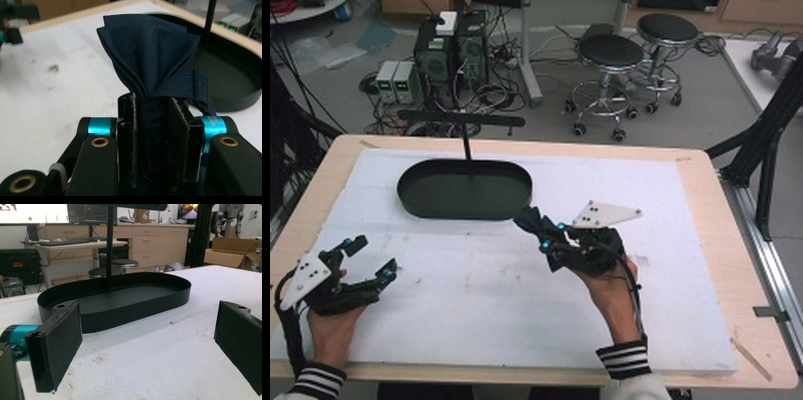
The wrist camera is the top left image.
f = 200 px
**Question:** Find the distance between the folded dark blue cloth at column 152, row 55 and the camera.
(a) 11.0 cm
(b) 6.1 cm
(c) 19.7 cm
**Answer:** a

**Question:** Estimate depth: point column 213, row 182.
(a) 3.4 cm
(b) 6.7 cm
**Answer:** b

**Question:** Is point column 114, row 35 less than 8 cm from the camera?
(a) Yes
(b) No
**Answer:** b

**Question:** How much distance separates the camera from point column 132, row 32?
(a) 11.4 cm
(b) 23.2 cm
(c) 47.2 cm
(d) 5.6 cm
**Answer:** a

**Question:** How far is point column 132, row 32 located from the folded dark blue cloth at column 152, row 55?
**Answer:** 1.8 cm

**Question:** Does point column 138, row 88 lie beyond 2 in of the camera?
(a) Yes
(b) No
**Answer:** a

